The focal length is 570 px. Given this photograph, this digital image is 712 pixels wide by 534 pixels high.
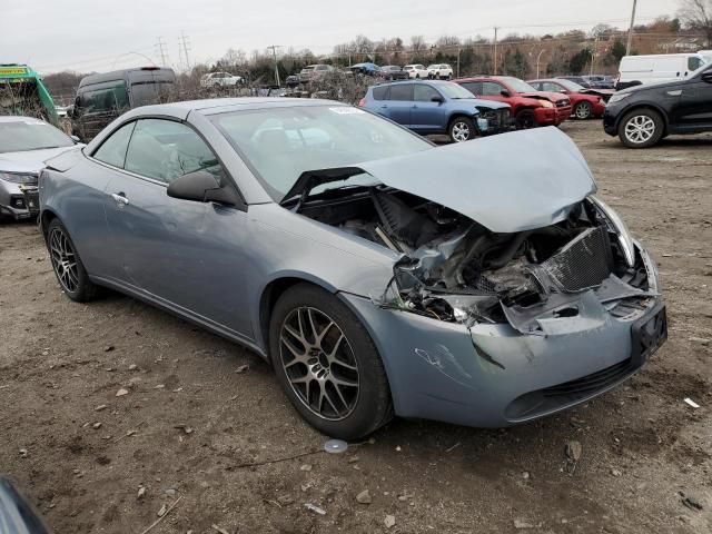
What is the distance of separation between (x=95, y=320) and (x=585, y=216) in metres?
3.59

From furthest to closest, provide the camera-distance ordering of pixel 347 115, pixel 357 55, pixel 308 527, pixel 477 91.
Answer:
pixel 357 55 → pixel 477 91 → pixel 347 115 → pixel 308 527

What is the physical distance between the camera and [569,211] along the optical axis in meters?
2.66

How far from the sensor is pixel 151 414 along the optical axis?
10.2 ft

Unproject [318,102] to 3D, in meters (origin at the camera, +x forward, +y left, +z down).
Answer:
(4.01, 0.26, -1.15)

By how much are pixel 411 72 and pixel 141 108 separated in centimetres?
4495

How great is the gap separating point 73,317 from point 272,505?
2.90m

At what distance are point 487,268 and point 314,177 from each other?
1.00 meters

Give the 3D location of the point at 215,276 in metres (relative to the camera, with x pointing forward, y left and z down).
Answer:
(3.14, 0.77, 0.05)

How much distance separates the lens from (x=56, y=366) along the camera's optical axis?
375cm

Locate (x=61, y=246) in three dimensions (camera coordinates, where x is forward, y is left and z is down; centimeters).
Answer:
(471, 243, -17)

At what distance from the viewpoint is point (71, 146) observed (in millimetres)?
9141

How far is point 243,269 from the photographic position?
2949 mm

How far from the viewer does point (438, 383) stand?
2.31 meters

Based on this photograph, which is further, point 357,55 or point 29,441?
point 357,55

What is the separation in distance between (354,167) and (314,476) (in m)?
1.45

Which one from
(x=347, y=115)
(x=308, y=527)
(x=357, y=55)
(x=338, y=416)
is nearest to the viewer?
(x=308, y=527)

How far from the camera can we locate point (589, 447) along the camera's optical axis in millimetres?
2652

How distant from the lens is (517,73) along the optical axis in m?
55.1

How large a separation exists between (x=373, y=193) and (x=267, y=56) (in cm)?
3821

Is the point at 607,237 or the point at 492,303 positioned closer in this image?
the point at 492,303

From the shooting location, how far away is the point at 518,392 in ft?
7.39

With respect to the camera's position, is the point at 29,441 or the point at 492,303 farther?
the point at 29,441
